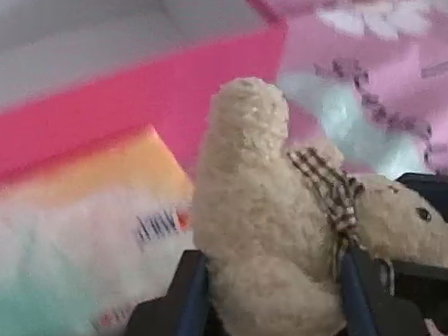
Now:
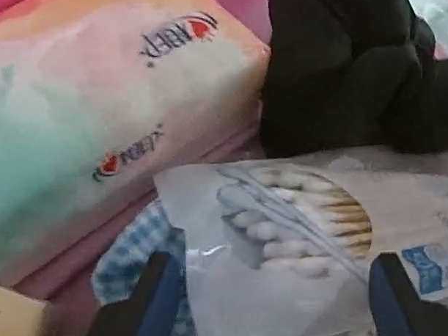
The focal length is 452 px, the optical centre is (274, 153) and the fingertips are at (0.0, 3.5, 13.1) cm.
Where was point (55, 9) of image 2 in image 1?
[72, 183]
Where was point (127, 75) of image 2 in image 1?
[122, 254]
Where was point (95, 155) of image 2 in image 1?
[93, 312]
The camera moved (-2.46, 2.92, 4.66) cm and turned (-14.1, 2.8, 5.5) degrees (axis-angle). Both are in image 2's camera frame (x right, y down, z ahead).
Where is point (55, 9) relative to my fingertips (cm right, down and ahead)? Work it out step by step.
Same point in image 1: (72, 183)
Lens distortion: too large to triangulate
Depth ≈ 14.9 cm
Right of the camera ≈ -8.2 cm
Down from the camera ≈ -5.4 cm
From the fingertips = (right, down, depth) − fingertips = (-8.2, -5.4, 14.9) − (0.0, 3.5, 13.1) = (-8.2, -8.9, 1.8) cm
Between the fingers? no
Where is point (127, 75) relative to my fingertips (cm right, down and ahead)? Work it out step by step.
Same point in image 1: (122, 254)
Lens distortion: too large to triangulate
Depth ≈ 13.8 cm
Right of the camera ≈ -4.7 cm
Down from the camera ≈ -2.5 cm
From the fingertips = (right, down, depth) − fingertips = (-4.7, -2.5, 13.8) − (0.0, 3.5, 13.1) = (-4.7, -6.0, 0.7) cm
Between the fingers? no
